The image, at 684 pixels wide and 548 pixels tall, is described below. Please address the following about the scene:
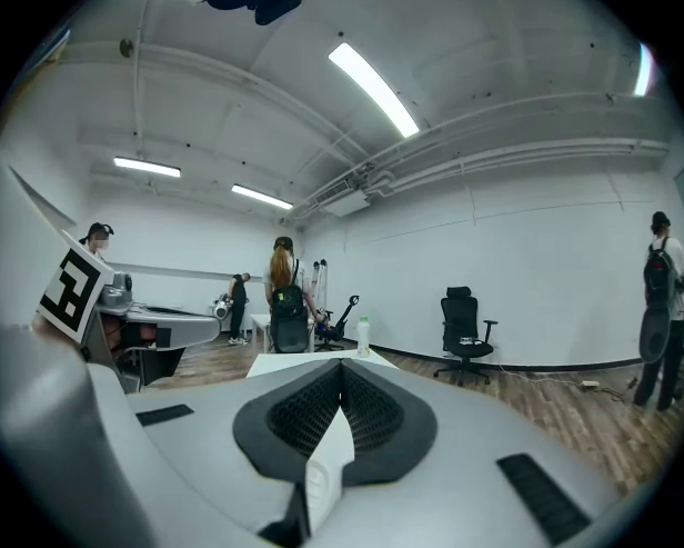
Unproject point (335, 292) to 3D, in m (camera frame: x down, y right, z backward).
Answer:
(0.440, -0.142, -3.851)

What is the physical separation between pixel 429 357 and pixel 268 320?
241.8 cm

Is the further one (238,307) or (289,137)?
(238,307)

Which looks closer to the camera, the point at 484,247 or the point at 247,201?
the point at 484,247

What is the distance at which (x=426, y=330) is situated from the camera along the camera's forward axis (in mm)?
2408

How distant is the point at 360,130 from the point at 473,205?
2.105 metres

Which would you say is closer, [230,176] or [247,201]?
[230,176]

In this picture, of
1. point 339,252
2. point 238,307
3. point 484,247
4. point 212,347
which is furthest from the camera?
point 339,252

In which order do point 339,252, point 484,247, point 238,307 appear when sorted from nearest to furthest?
point 484,247
point 238,307
point 339,252

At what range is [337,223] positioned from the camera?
4.082 meters

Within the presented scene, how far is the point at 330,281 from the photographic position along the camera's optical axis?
4.001m

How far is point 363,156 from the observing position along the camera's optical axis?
2680 mm

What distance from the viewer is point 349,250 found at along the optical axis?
371.2cm

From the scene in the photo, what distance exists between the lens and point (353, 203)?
10.336 ft

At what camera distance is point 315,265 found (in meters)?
4.234

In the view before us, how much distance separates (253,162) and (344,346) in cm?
390.7

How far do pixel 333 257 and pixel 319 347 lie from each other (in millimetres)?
2102

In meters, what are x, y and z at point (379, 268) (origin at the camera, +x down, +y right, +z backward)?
(-0.105, 0.709, -3.137)

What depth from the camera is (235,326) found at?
2971 millimetres

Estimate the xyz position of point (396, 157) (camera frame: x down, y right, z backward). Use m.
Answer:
(-1.901, 0.896, -2.325)

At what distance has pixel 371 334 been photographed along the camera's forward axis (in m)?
3.101

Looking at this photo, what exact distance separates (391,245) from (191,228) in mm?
4199

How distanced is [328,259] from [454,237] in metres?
2.830
